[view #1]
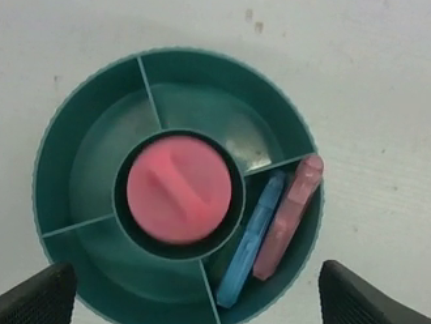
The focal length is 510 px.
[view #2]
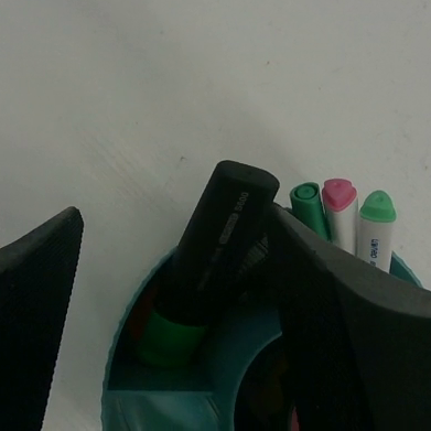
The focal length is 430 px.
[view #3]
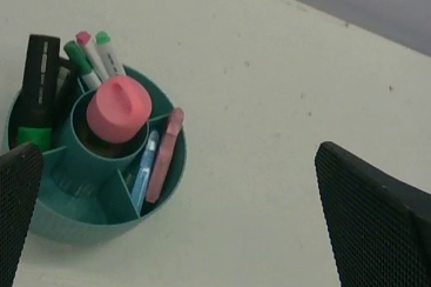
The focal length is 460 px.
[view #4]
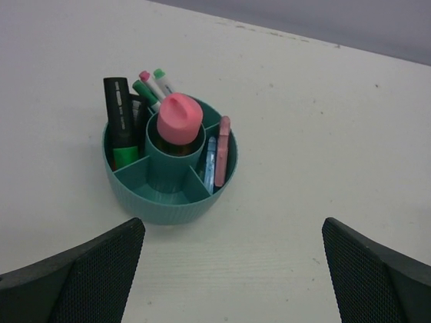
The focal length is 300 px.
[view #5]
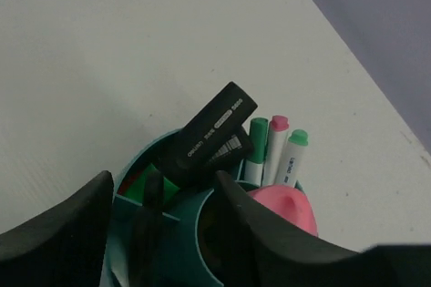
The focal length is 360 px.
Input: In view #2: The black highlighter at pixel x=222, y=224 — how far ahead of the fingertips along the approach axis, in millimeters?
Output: Something like 12 millimeters.
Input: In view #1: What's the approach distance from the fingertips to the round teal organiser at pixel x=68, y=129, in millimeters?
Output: Roughly 140 millimeters ahead of the tips.
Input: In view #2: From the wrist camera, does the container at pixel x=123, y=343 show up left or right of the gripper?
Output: It's left for the container at pixel x=123, y=343.
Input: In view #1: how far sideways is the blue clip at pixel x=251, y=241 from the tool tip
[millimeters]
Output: It's 26 millimeters right.
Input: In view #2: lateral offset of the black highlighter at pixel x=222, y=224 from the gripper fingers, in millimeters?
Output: About 19 millimeters right.
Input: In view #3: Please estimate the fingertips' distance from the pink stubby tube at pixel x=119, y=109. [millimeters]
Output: 178 millimeters.
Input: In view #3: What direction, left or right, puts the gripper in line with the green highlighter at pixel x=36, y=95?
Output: Left, judging by the image.
